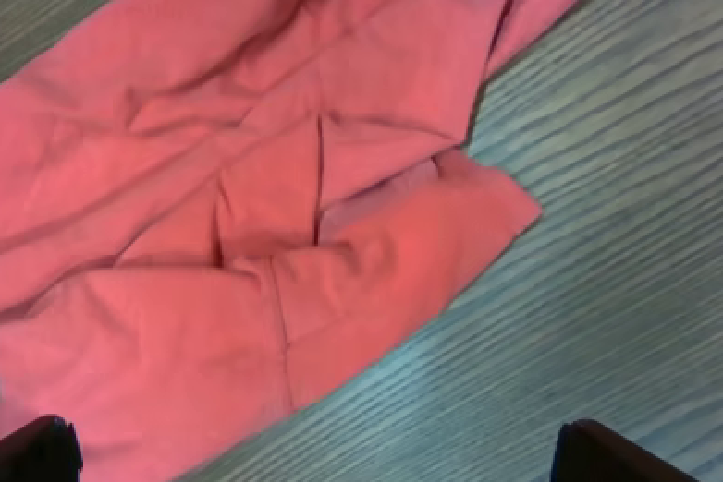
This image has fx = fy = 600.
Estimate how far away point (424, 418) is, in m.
0.32
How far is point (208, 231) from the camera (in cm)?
34.4
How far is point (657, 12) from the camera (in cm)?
29.3
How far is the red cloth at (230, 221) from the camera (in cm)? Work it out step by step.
Physical size ≈ 26.1 cm
Edge pixels: (91, 17), (341, 383)
Size in the image = √((341 − 91)² + (383 − 17)²) = 443 px
Depth = focal length × physical size / size in the image = 600 × 26.1 / 443 = 35.3 cm
